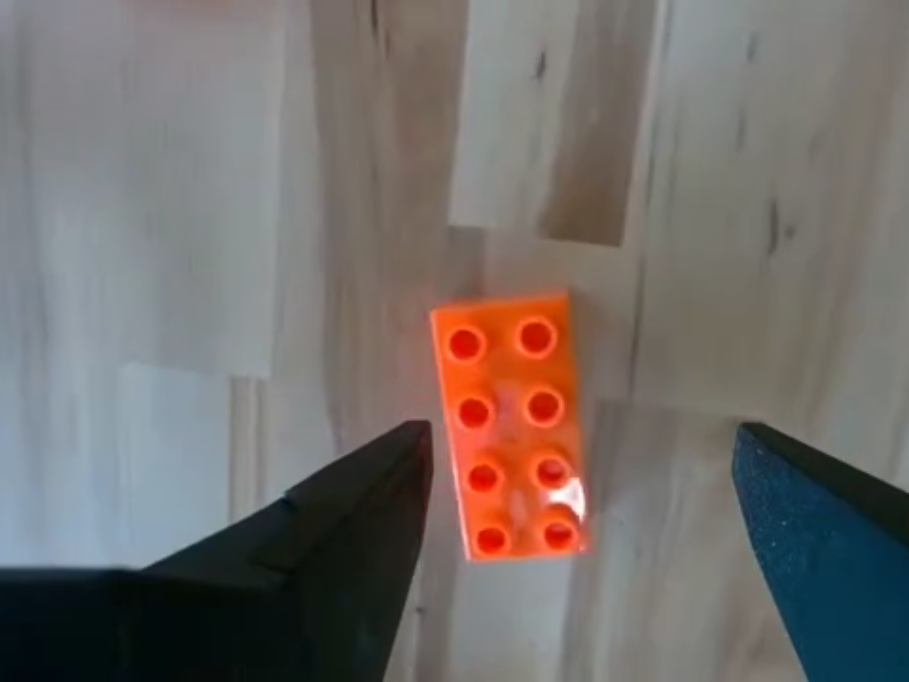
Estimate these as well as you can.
the orange block at pixel x=502, y=340 left or right of hand ... left
tool tip to the orange block at pixel x=502, y=340 along axis ... 3 cm
